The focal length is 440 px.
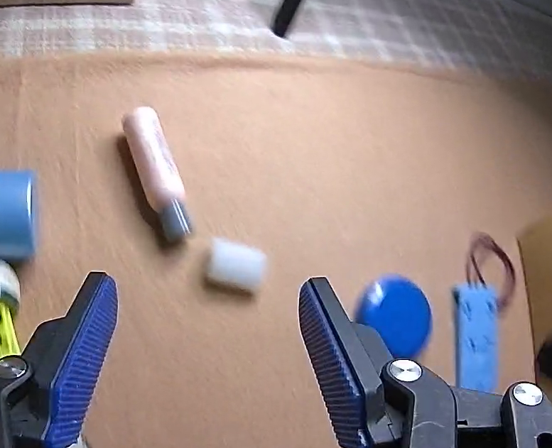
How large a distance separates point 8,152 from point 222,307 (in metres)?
0.13

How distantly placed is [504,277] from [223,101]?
0.24 meters

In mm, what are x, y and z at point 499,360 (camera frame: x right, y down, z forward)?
(157, 97, 265)

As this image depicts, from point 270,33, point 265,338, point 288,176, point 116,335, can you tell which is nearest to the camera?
point 116,335

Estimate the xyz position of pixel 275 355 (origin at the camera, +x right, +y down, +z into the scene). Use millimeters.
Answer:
(1, 64, 208)

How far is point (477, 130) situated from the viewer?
13.41 inches

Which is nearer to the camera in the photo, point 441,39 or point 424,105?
point 424,105

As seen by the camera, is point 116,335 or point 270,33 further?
point 270,33

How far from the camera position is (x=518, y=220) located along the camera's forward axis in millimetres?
323

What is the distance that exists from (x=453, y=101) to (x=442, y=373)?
222mm

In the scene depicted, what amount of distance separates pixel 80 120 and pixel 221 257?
103 mm

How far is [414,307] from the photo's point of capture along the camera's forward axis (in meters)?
0.24

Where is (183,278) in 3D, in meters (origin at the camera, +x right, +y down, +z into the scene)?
(-0.043, 0.026, 0.203)

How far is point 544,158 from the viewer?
14.83 inches

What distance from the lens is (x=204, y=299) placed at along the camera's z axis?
0.20 meters

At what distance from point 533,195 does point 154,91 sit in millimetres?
328

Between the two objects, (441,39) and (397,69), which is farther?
(441,39)

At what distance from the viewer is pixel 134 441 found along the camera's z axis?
0.552 ft

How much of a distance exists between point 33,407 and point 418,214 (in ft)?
0.83

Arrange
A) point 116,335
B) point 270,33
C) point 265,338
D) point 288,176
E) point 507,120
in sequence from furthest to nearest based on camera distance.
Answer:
point 507,120, point 270,33, point 288,176, point 265,338, point 116,335

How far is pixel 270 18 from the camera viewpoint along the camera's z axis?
0.29m

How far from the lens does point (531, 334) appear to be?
28.7cm

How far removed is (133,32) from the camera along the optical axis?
0.798 ft
